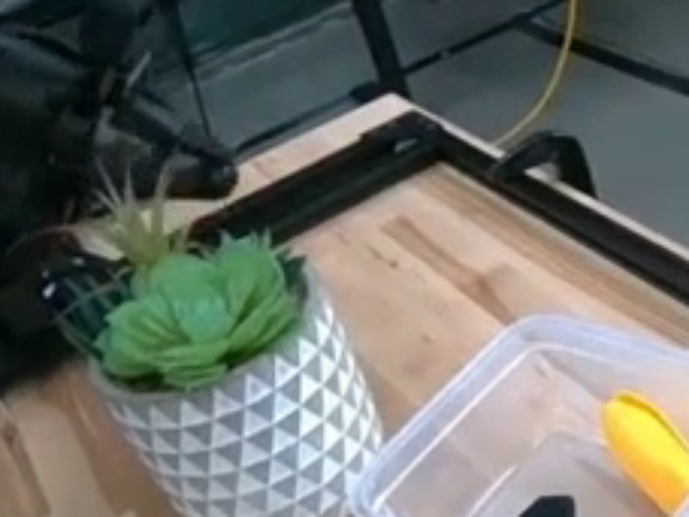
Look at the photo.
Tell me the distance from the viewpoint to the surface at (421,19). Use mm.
3810
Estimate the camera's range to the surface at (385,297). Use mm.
754
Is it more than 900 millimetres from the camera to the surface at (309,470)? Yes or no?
No.
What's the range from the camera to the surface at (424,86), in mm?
3324
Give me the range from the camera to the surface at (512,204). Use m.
0.81
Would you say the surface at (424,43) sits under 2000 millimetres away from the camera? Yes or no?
No.
